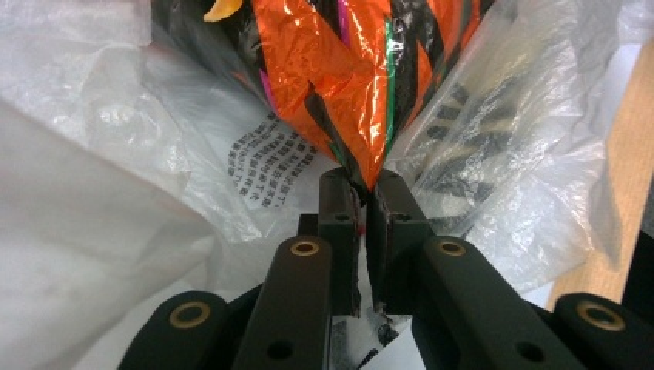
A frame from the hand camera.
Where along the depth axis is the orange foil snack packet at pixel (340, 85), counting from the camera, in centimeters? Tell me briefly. The camera is separated from the orange foil snack packet at pixel (340, 85) by 8.8 centimetres.
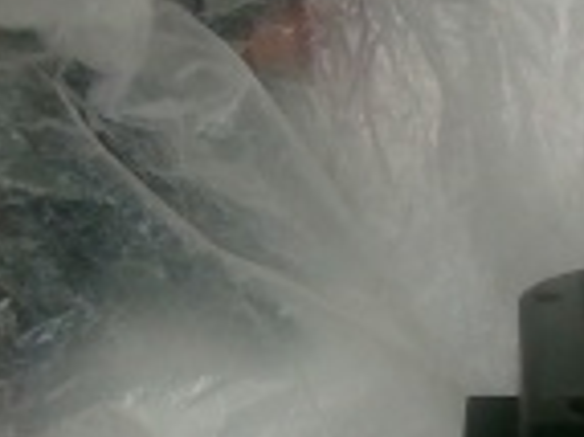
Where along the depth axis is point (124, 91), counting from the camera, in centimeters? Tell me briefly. The camera is separated from point (124, 91) by 17.7 centimetres.
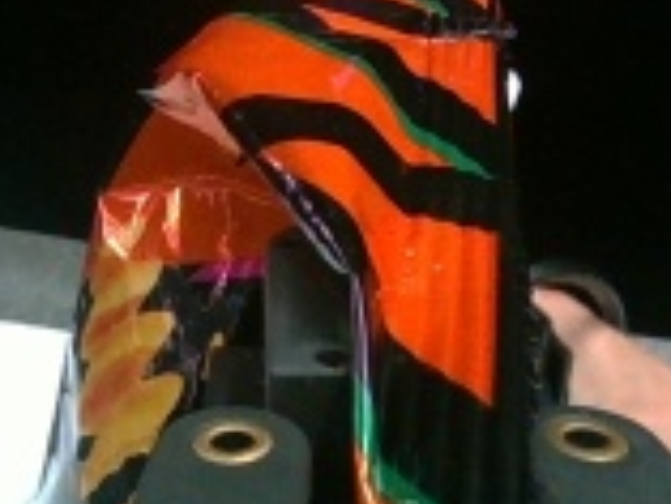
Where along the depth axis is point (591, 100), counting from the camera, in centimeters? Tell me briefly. The camera is separated from point (591, 100) by 115.7 centimetres.
